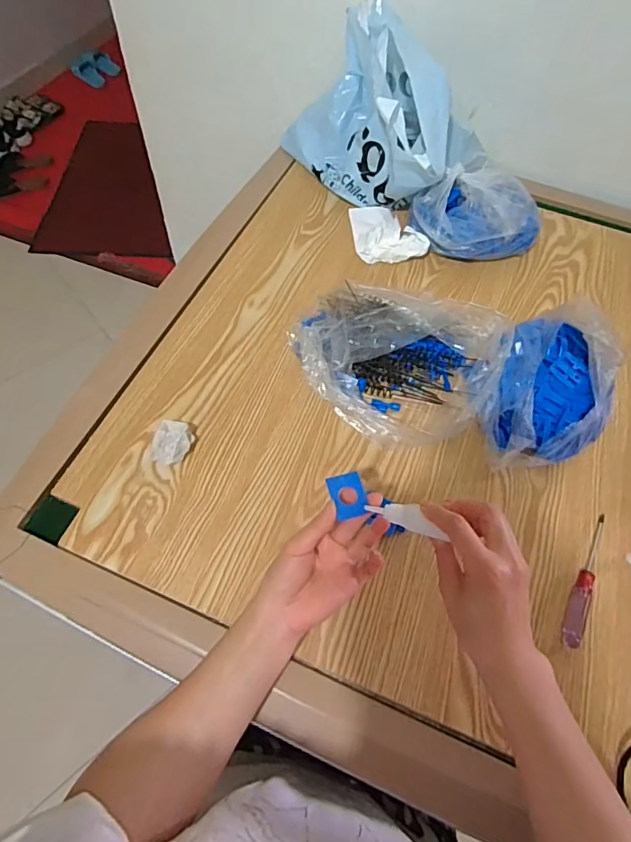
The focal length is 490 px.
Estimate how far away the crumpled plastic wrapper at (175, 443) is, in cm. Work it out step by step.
Endpoints: (171, 420), (171, 466)
Physical size ~ 5.4 cm
Size in pixels = 466 - 420 = 46 px
Depth = focal length * physical size / size in pixels = 490 * 5.4 / 46 = 57.5 cm
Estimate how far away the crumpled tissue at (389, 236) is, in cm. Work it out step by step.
Endpoints: (352, 240), (428, 240)
Physical size ~ 12.0 cm
Size in pixels = 428 - 352 = 76 px
Depth = focal length * physical size / size in pixels = 490 * 12.0 / 76 = 77.4 cm
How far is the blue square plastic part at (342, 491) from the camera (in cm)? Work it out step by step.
Endpoints: (341, 474), (355, 518)
Physical size ~ 4.2 cm
Size in pixels = sqrt((355 - 341)**2 + (518 - 474)**2) = 46 px
Depth = focal length * physical size / size in pixels = 490 * 4.2 / 46 = 44.7 cm
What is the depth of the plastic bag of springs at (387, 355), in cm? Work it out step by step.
Endpoints: (291, 346), (507, 346)
Physical size ~ 28.2 cm
Size in pixels = 507 - 291 = 216 px
Depth = focal length * physical size / size in pixels = 490 * 28.2 / 216 = 64.0 cm
